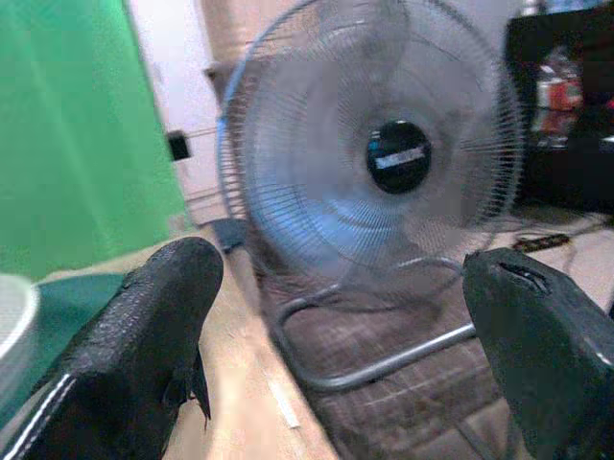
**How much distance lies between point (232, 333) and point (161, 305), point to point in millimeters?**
199 millimetres

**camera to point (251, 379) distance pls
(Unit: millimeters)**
225 millimetres

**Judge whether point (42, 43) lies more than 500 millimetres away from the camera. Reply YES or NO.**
NO

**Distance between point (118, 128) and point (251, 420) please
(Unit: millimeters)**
287 millimetres

